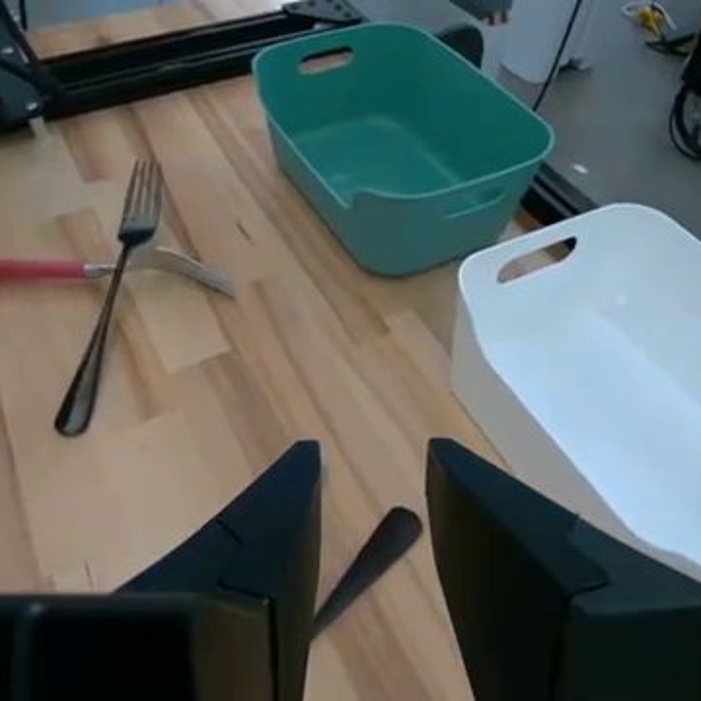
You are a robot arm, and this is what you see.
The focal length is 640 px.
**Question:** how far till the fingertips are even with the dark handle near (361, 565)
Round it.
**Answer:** Around 15 centimeters to go.

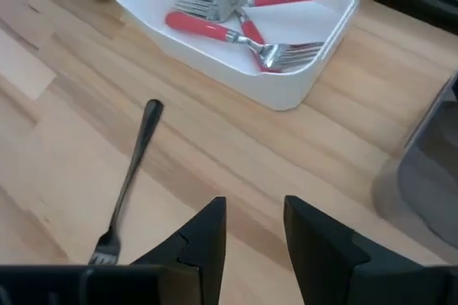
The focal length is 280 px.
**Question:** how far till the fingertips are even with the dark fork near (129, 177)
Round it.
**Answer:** Around 16 centimeters to go.

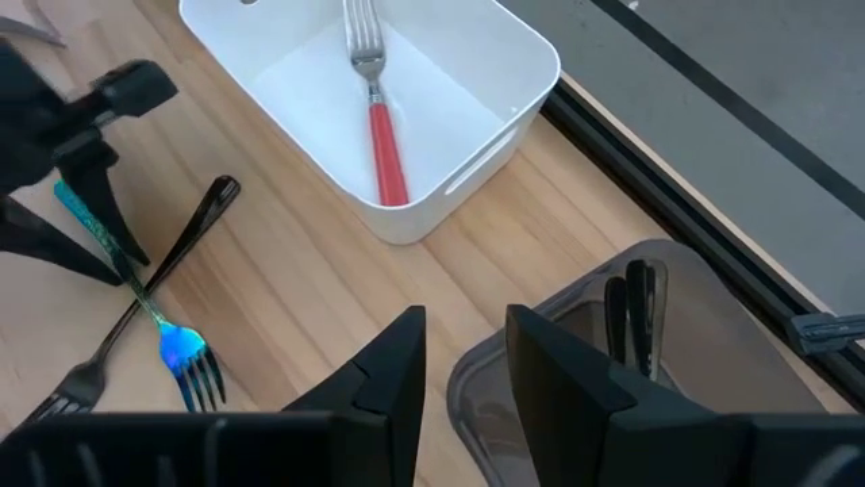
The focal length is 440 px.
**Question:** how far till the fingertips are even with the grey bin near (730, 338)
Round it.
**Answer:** Around 14 centimeters to go.

